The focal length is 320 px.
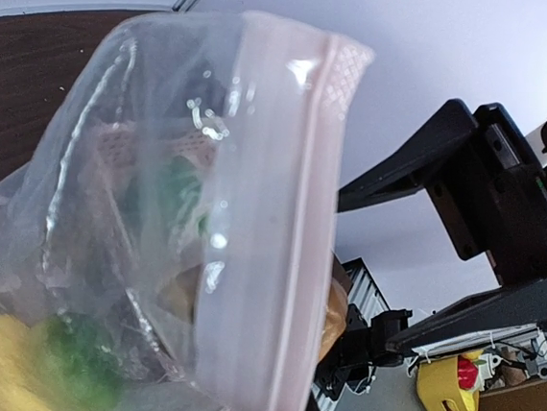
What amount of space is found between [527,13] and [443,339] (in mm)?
569

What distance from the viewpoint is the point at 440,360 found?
657mm

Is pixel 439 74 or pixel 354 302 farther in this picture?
pixel 354 302

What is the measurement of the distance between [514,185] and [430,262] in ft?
1.88

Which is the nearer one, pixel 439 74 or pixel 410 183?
pixel 410 183

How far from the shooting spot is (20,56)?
0.31 meters

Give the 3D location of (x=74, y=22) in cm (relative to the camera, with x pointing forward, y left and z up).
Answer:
(39.3, 31.9, 29.2)

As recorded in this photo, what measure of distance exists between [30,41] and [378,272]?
78.7 centimetres

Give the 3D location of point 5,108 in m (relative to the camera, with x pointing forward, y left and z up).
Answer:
(0.280, 0.318, 0.115)

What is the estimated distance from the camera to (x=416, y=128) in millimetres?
534

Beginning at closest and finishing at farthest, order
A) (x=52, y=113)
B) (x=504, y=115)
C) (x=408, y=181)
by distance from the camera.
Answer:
(x=504, y=115), (x=408, y=181), (x=52, y=113)

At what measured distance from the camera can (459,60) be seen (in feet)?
1.48

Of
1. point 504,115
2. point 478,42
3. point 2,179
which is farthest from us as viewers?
point 478,42

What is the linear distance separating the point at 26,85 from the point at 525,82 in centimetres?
74.9

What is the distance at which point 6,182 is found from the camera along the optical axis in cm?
25.9

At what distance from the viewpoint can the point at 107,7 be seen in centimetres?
46.3

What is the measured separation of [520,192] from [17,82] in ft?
1.62

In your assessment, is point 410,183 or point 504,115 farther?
point 410,183

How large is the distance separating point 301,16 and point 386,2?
0.532 feet

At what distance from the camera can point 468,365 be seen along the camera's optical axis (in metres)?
0.61

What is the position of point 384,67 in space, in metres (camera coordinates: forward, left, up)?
(0.516, -0.196, 0.245)

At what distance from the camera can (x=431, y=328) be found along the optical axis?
11.5cm

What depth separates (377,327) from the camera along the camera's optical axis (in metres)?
0.47
